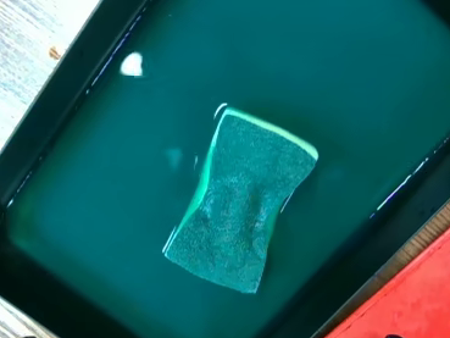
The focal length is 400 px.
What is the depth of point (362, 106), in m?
0.22
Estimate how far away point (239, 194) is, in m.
0.21
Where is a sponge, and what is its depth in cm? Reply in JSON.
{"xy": [240, 201], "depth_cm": 21.2}
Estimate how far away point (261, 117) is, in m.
0.22
